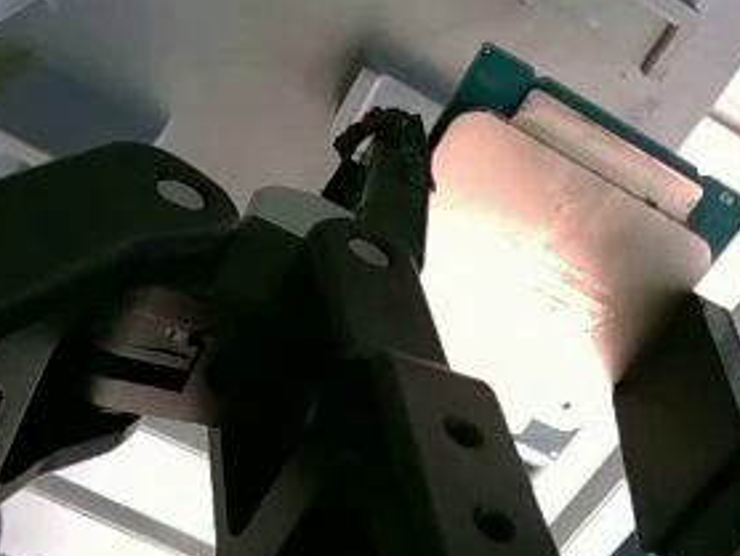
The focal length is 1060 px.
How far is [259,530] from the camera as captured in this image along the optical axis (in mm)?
104

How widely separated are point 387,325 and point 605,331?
59 mm

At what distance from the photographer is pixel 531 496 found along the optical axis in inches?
3.41

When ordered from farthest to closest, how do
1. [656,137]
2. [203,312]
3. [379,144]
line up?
1. [656,137]
2. [379,144]
3. [203,312]

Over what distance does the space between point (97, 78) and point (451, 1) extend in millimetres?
85

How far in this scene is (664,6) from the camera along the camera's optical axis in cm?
22.4

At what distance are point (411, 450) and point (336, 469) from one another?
11mm

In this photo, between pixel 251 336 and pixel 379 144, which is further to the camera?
pixel 379 144

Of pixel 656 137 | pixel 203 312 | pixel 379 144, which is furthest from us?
pixel 656 137

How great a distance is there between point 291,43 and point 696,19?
9.1 centimetres

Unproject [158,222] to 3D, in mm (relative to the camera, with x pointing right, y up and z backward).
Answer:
(-21, 5, -107)

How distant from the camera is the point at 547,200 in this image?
0.479 feet

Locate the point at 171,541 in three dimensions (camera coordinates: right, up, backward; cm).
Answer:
(-6.2, -8.3, -33.4)

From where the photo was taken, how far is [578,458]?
0.303 meters

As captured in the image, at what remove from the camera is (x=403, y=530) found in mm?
80

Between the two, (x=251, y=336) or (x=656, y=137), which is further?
(x=656, y=137)

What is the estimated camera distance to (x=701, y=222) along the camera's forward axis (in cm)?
15.4

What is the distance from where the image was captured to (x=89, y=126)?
243 millimetres

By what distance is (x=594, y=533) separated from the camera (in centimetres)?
31.3

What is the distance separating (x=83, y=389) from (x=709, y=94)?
0.176 metres

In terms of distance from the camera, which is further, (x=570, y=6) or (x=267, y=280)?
(x=570, y=6)

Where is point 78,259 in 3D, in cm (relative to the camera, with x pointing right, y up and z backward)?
(-2.6, 0.2, -9.8)
